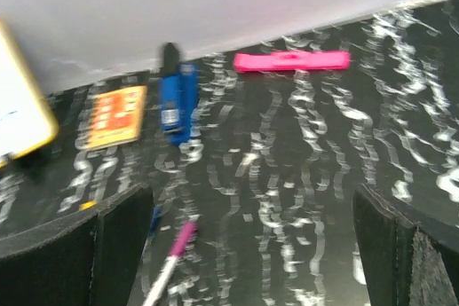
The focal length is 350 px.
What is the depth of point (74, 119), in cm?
56.1
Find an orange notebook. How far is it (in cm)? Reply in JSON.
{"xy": [117, 109], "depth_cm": 53.0}
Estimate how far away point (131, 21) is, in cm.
53.6
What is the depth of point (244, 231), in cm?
38.4
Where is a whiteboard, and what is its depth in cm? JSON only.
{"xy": [20, 122], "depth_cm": 51.1}
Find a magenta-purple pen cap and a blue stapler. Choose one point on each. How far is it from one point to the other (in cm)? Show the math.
Magenta-purple pen cap: pixel (188, 229), depth ≈ 39.5 cm
Blue stapler: pixel (178, 76), depth ≈ 48.1 cm
Difference in the image plane ≈ 19.4 cm
Depth difference = 48.1 − 39.5 = 8.6 cm
Distance = √(difference in the image plane² + depth difference²) = √(19.4² + 8.6²) = 21.2 cm
